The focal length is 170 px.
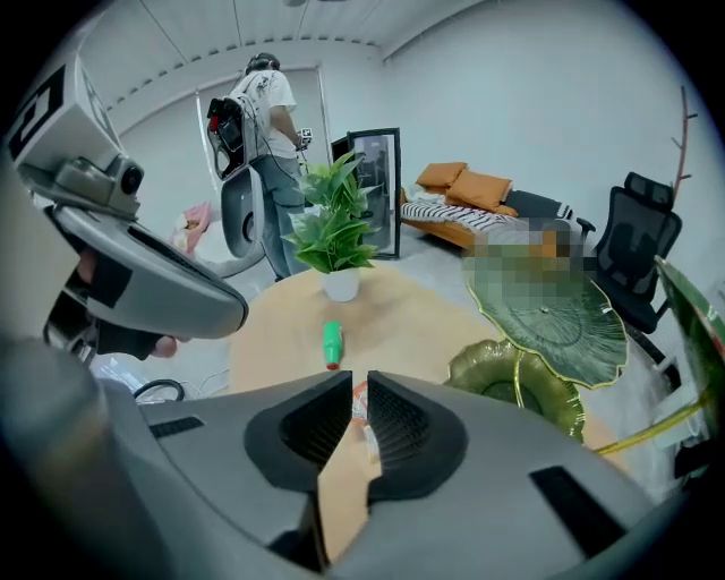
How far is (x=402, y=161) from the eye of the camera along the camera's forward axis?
2123 mm

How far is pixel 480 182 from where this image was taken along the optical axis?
1.272 metres

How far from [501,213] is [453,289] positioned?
851mm

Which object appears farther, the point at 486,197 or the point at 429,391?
the point at 486,197

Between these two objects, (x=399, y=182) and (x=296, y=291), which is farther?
(x=399, y=182)

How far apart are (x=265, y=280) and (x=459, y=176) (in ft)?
7.341

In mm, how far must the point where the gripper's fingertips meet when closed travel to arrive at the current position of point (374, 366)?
190

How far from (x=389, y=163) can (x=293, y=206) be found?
2.498ft

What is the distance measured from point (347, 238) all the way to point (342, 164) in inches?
5.67

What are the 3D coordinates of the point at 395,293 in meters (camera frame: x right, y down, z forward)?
(0.090, 0.011, 0.425)

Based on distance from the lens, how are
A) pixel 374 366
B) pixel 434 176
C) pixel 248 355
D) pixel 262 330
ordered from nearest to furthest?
1. pixel 374 366
2. pixel 248 355
3. pixel 262 330
4. pixel 434 176

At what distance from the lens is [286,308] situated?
0.424 m

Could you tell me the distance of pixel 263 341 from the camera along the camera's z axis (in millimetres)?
340

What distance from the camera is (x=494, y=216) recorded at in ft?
3.689

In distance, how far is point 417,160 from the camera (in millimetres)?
1928

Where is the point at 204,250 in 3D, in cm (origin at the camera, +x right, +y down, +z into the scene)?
(-178.8, -44.5, 154.8)

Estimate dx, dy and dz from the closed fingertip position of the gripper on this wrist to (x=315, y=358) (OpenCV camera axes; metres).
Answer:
(-0.075, 0.075, 0.193)

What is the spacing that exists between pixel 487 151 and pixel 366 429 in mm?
2208

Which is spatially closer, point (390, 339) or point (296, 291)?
point (390, 339)

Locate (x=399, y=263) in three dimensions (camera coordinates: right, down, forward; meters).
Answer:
(0.346, -0.231, 1.481)

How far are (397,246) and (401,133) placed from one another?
6.323ft

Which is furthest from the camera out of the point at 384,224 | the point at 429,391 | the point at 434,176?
the point at 434,176

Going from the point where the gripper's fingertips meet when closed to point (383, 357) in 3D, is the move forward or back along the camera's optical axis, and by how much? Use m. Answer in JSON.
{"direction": "forward", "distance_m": 0.182}

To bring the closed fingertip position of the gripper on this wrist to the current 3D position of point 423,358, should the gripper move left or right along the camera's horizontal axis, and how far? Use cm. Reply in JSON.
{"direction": "right", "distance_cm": 11.7}

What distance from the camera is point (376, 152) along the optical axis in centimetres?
106.0

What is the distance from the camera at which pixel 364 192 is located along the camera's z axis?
0.326 metres

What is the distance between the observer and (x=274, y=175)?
0.811 m
